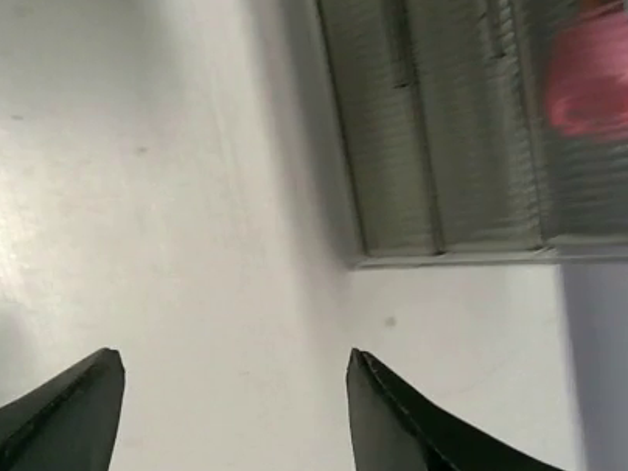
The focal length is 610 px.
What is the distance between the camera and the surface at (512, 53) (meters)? Approx. 0.269 m.
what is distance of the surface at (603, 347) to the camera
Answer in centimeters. Approx. 54.0 cm.
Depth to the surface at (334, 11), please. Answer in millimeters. Approx. 329 mm.
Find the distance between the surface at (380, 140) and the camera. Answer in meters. Approx. 0.325 m.
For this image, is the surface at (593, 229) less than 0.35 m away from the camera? Yes.
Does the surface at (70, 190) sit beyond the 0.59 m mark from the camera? No.
